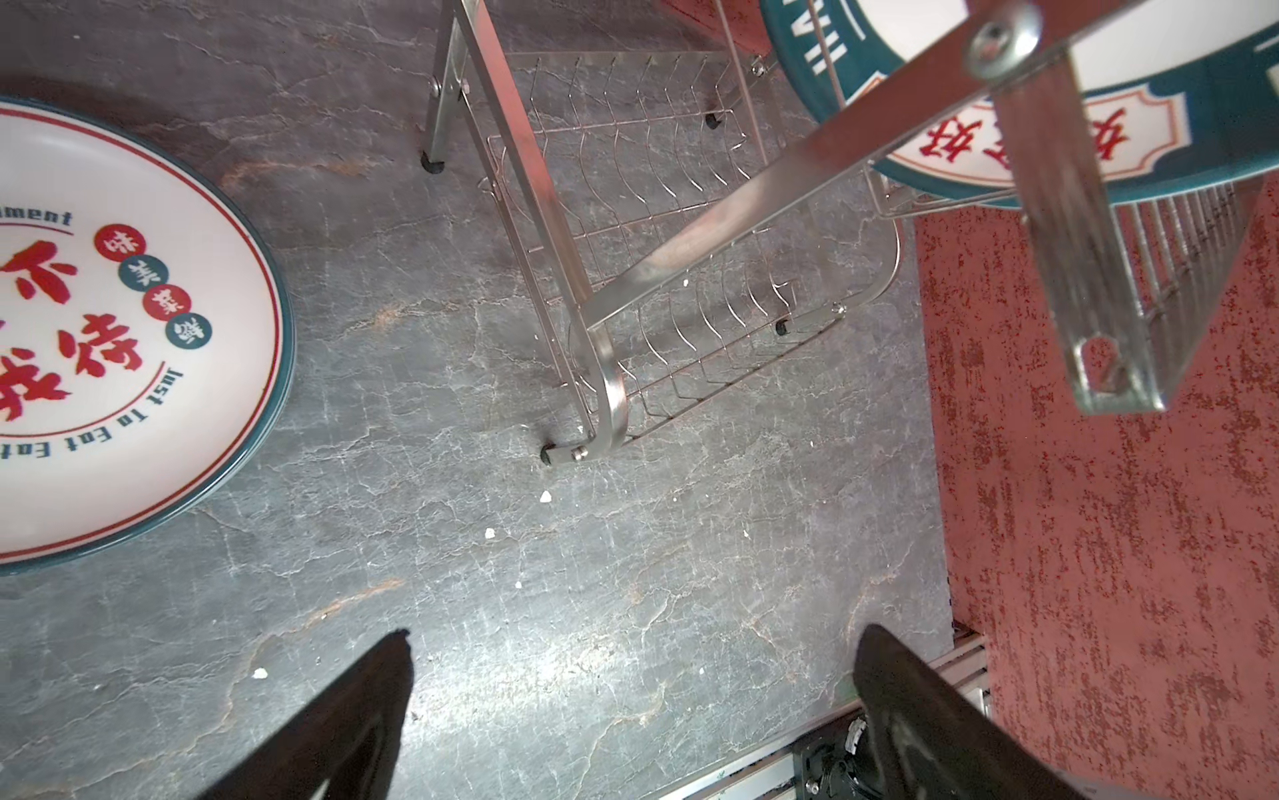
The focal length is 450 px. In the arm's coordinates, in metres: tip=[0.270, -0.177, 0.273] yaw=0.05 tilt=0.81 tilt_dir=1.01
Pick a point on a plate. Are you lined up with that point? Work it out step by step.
Plate: at (144, 304)
Going straight down, the gripper lands at: (444, 529)
Gap right in the picture ≈ -0.156 m
Gap up in the picture ≈ 0.118 m
Picture right, in the arm's axes = (cos(yaw), sin(yaw)) = (cos(0.05), sin(0.05)) = (0.999, 0.050)
Picture up, in the arm's axes = (-sin(yaw), cos(yaw)) = (-0.050, 0.999)
Move = gap right × picture right + gap up × picture up = -0.156 × (0.999, 0.050) + 0.118 × (-0.050, 0.999) = (-0.162, 0.110) m
Target = tip + move = (0.270, -0.177) + (-0.162, 0.110) = (0.108, -0.067) m
Distance to move = √((-0.162)² + 0.110²) = 0.196 m
Lined up (within 0.02 m)? 0.196 ≥ 0.02, so no
